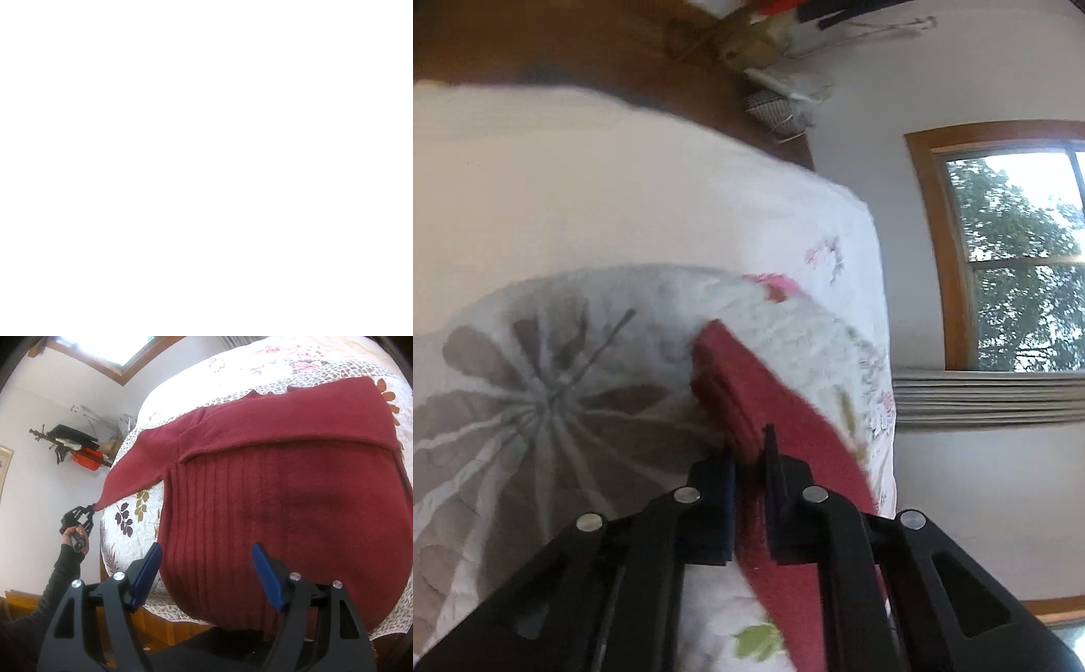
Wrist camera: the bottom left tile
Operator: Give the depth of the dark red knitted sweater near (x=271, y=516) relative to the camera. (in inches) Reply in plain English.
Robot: The dark red knitted sweater near (x=271, y=516) sits about 6.7 in away.
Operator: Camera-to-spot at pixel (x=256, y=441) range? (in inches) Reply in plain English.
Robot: 7.6 in, roughly.
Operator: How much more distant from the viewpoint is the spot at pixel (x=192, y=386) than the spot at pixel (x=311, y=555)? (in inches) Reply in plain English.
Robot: Around 24.6 in, I think.
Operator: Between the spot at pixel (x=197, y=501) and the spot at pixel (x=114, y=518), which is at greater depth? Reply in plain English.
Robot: My answer is the spot at pixel (x=114, y=518).
